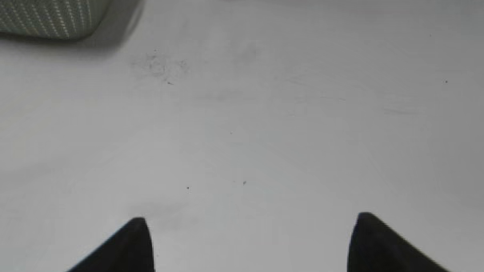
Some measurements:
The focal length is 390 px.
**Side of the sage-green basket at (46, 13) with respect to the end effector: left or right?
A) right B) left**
B

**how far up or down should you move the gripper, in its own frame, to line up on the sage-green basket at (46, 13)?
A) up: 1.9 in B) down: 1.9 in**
A

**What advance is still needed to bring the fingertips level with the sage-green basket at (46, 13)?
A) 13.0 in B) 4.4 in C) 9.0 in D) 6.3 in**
A

